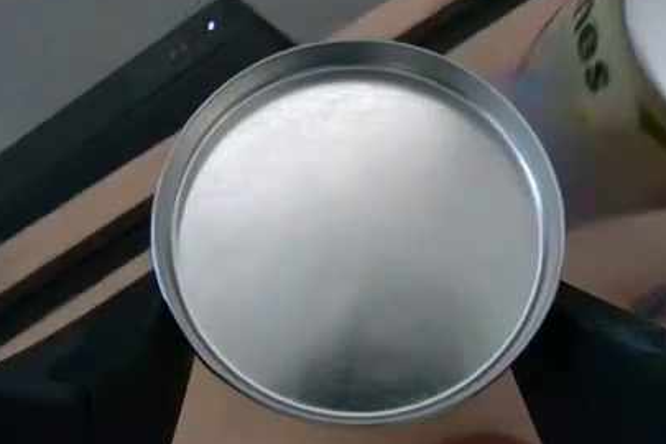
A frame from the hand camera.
**Question:** Ignore everything else; how wide is the can at (359, 229) (centimetres)? Answer in JSON.
**Answer:** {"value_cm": 6.9}

**Question:** What's the camera depth reading for the can at (359, 229) (centimetres)? Answer in JSON.
**Answer:** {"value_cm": 9.1}

